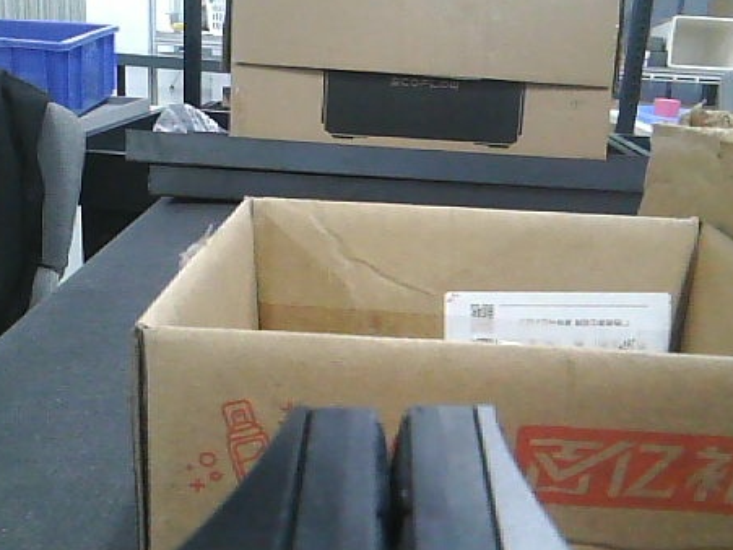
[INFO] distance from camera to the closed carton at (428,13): 93.5 centimetres.
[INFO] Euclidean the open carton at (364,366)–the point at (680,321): 21.3 centimetres.
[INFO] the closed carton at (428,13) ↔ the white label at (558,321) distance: 66.8 centimetres.
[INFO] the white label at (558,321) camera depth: 35.3 centimetres.
